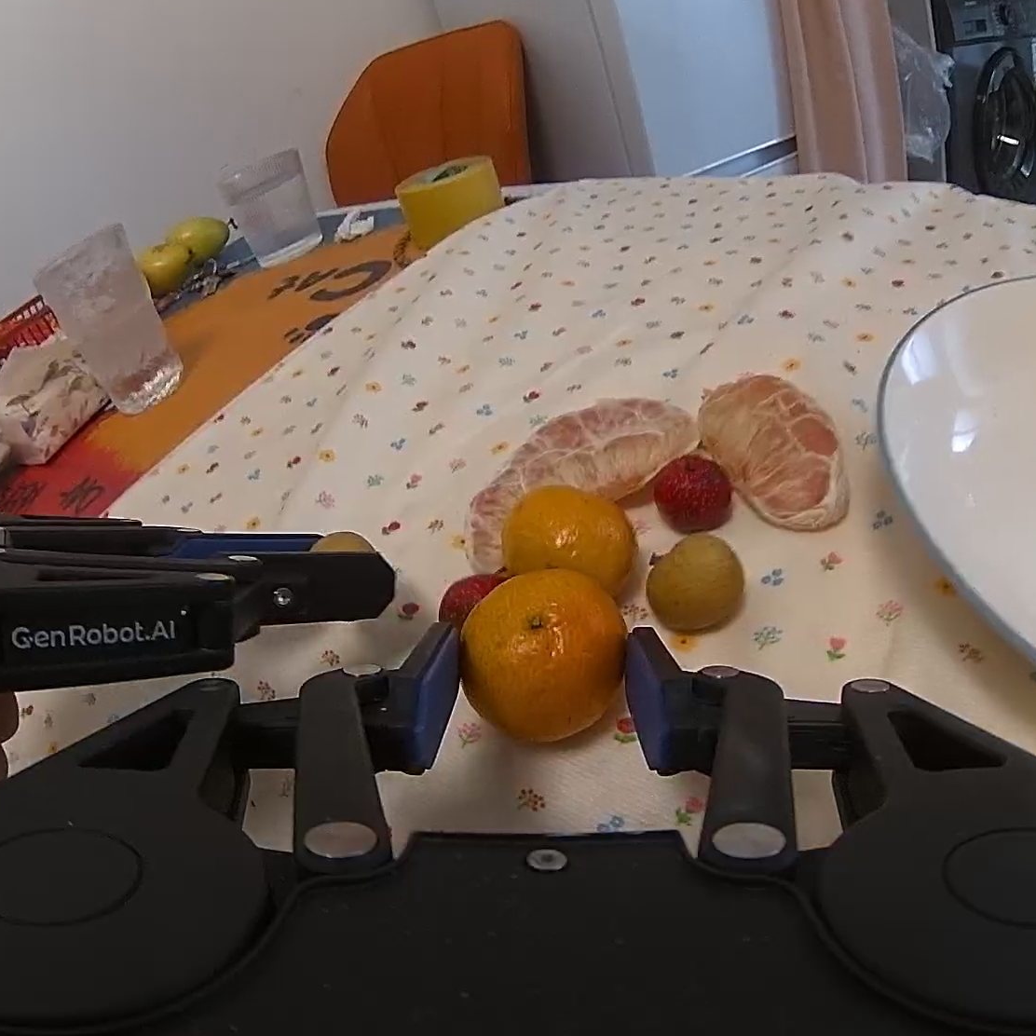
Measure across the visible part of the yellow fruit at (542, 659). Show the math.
True size ≈ 3.7 cm
Edges: (538, 740), (547, 570)
Size in pixels = √((547 - 538)² + (740 - 570)²) = 170 px
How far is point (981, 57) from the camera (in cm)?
116.8
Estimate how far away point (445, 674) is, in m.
0.12
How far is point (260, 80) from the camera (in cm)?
104.7
